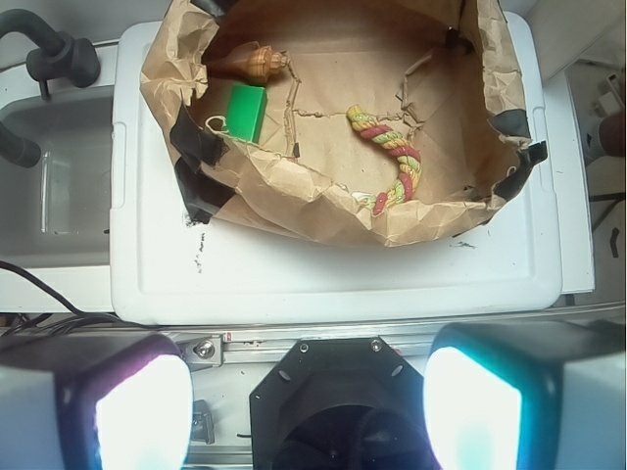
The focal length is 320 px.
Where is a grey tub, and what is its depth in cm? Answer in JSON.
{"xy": [59, 176], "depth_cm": 30.4}
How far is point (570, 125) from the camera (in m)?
0.295
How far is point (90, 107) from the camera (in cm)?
30.9
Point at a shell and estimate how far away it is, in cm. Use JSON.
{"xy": [257, 64], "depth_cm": 27.4}
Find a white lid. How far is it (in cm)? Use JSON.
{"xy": [343, 275], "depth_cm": 28.6}
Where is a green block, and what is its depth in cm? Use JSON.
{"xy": [246, 110], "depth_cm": 28.6}
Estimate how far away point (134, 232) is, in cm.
29.1
